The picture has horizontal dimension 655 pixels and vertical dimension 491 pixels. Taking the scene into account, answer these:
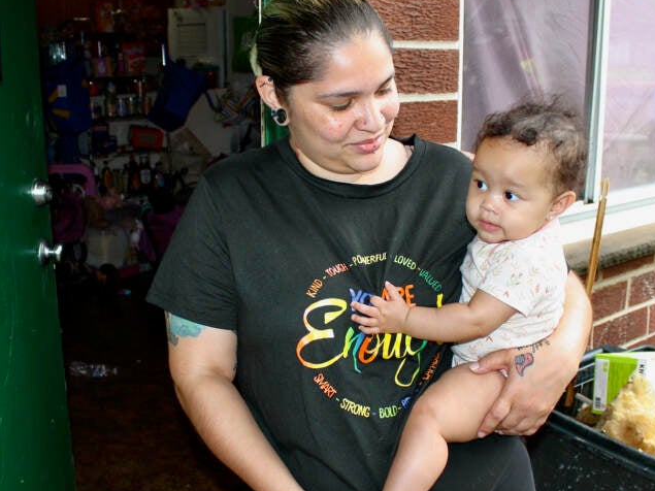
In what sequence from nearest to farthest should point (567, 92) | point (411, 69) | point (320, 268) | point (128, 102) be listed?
point (320, 268), point (411, 69), point (567, 92), point (128, 102)

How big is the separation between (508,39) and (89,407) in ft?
10.0

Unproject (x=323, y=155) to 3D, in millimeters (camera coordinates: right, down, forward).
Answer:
(-8, -164, 1531)

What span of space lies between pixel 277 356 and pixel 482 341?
430mm

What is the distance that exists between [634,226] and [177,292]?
2398mm

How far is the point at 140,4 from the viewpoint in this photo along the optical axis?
26.2 feet

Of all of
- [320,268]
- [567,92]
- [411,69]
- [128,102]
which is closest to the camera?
[320,268]

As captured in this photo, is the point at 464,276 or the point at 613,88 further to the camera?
the point at 613,88

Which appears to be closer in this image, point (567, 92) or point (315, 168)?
point (315, 168)

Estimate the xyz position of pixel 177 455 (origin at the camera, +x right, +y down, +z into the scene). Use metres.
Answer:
(-0.72, 1.01, 4.01)

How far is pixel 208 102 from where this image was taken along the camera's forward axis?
7.55 metres

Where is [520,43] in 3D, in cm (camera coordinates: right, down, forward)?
(64, -67, 284)

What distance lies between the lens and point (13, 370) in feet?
8.03

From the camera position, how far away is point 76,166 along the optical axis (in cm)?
666

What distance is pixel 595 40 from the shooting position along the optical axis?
311 cm

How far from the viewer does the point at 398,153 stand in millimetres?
1673

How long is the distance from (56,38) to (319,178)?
6349 millimetres

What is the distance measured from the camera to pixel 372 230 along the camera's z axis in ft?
5.12

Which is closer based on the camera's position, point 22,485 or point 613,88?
point 22,485

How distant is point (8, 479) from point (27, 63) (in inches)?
49.3

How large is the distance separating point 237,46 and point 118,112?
4.00 feet

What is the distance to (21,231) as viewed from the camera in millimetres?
2522

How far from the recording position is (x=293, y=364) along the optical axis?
151 centimetres
